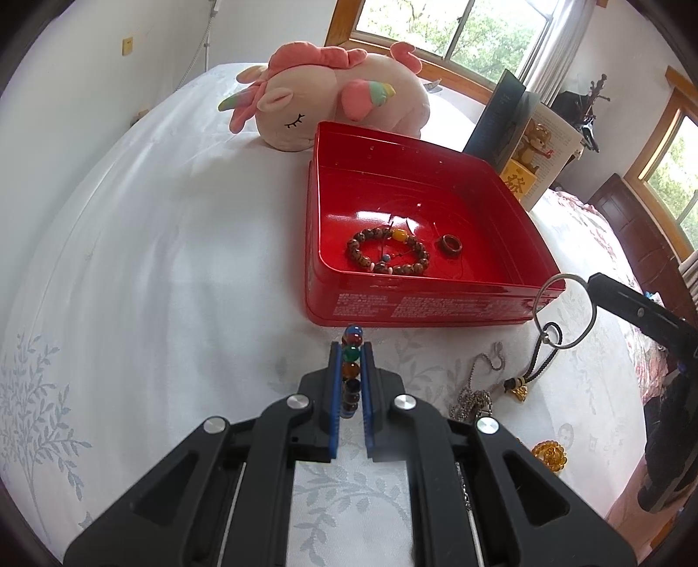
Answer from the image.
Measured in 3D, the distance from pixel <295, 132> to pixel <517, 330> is 14.1 inches.
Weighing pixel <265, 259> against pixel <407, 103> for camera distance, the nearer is pixel <265, 259>.
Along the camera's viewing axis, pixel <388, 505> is 5.3 inches out.
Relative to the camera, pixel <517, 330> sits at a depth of 9.8 inches.
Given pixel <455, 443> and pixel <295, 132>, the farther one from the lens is pixel <295, 132>.
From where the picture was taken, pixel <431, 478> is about 1.9 inches away.
